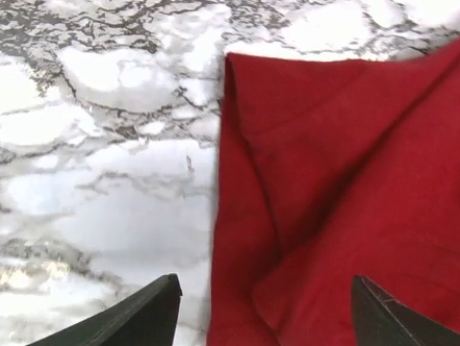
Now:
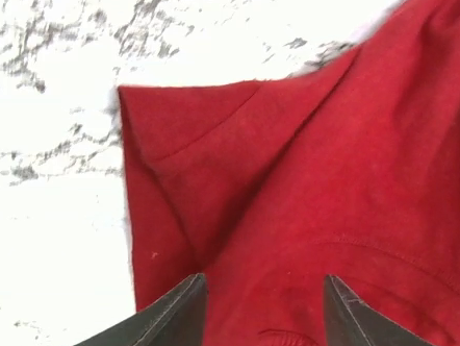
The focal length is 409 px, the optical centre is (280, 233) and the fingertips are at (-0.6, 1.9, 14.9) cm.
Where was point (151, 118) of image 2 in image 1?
[255, 89]
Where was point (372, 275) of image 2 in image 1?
[453, 281]
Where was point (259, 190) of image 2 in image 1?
[351, 178]
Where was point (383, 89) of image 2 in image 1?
out of view
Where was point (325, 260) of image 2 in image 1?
[406, 259]
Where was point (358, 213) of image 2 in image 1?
[446, 214]
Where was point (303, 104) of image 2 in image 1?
[408, 91]
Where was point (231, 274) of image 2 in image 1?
[313, 262]
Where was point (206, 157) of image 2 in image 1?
[304, 136]
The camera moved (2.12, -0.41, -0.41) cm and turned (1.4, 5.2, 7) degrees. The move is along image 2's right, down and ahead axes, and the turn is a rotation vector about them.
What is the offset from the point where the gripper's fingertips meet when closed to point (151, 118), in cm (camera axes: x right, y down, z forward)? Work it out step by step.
Match in image 1: (255, 89)
Lens distortion: small
Corrected for the turn = (255, 89) rotated by (-1.4, -5.2, -7) degrees = (201, 105)
Shift in x = 201 - 151 = 50 px
Pixels from centre = 201 - 280 = -79 px
Depth = (focal length * move right - pixels from centre * move ahead) / shift = (409 * 2.12 - (-79) * (-0.41)) / 50 = (867.08 - 32.39) / 50 = 834.69 / 50 = 16.7 cm
Right of the camera = (x - centre x) * depth / focal length = (151 - 280) * 16.7 / 409 = -5.3 cm
Down from the camera = (y - centre y) * depth / focal length = (118 - 233) * 16.7 / 409 = -4.7 cm
Offset = (right, down, depth) - fingertips = (-5.3, -4.7, 16.7) - (-0.6, 1.9, 14.9) = (-4.7, -6.6, 1.8) cm
Is that point where the fingertips would close? no
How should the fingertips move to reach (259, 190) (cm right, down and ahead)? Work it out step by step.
Match in image 1: (351, 178)
Lens distortion: small
Corrected for the turn = (351, 178) rotated by (-1.4, -5.2, -7) degrees = (307, 183)
Shift in x = 307 - 259 = 48 px
Pixels from centre = 307 - 280 = 27 px
Depth = (focal length * move right - pixels from centre * move ahead) / shift = (409 * 2.12 - 27 * (-0.41)) / 48 = (867.08 - (-11.07)) / 48 = 878.15 / 48 = 18.3 cm
Right of the camera = (x - centre x) * depth / focal length = (259 - 280) * 18.3 / 409 = -0.9 cm
Down from the camera = (y - centre y) * depth / focal length = (190 - 233) * 18.3 / 409 = -1.9 cm
Offset = (right, down, depth) - fingertips = (-0.9, -1.9, 18.3) - (-0.6, 1.9, 14.9) = (-0.3, -3.8, 3.4) cm
Is that point where the fingertips would close? no
